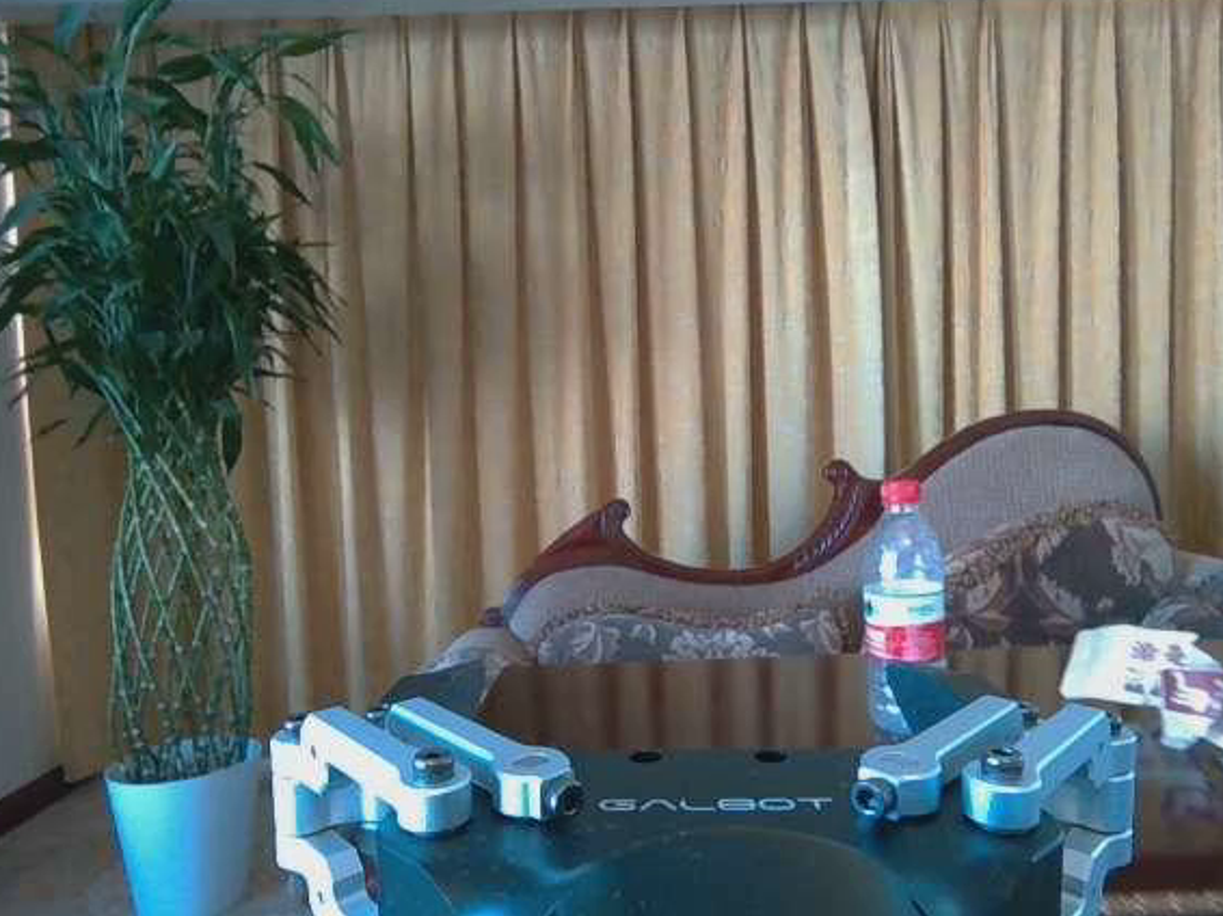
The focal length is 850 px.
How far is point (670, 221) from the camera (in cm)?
259.3
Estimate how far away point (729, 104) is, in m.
2.575
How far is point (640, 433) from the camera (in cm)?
264.5
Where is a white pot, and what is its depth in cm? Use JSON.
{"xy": [182, 830], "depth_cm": 186.5}
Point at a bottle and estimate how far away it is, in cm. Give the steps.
Position in the image: (904, 567)
Edges: (865, 609), (943, 609)
Size in pixels = 943 - 865 = 78 px
Actual size ≈ 6.1 cm
Depth = focal length · actual size / size in pixels = 850 · 6.1 / 78 = 66.5 cm
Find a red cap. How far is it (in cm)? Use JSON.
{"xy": [897, 495], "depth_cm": 70.6}
